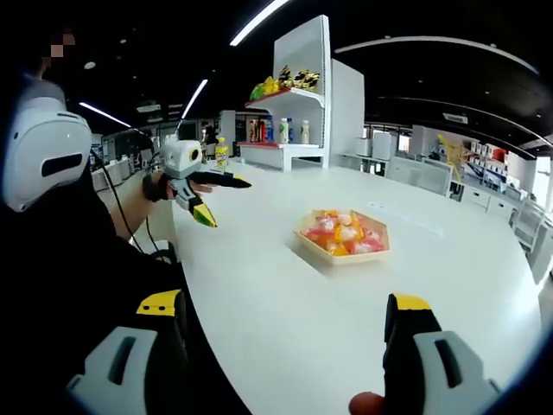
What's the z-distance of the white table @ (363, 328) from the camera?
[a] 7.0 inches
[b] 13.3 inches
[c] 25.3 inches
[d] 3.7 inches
[a]
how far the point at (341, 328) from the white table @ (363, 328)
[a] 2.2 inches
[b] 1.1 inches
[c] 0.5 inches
[b]
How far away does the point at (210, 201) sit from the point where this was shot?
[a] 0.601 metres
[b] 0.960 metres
[a]
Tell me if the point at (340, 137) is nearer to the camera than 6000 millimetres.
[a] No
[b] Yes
[b]
